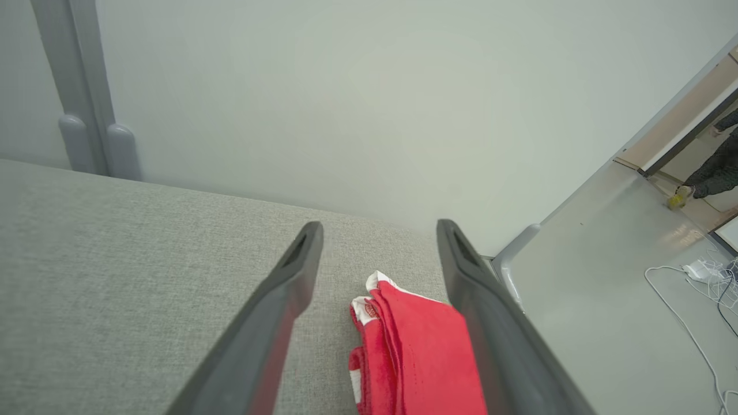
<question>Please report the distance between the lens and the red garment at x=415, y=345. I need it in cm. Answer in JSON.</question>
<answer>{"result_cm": 19.1}</answer>
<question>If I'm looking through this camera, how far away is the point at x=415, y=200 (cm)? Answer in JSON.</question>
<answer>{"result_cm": 69.3}</answer>
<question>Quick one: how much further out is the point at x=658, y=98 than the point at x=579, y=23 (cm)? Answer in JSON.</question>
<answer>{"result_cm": 11.5}</answer>
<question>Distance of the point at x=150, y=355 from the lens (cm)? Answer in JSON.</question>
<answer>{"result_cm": 16.5}</answer>
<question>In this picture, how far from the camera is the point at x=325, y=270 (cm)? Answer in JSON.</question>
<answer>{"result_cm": 26.2}</answer>
